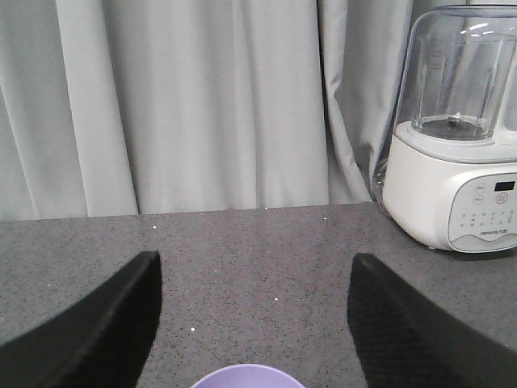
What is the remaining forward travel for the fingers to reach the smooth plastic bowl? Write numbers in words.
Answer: twenty centimetres
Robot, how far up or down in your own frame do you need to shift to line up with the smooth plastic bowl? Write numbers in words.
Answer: down twenty-five centimetres
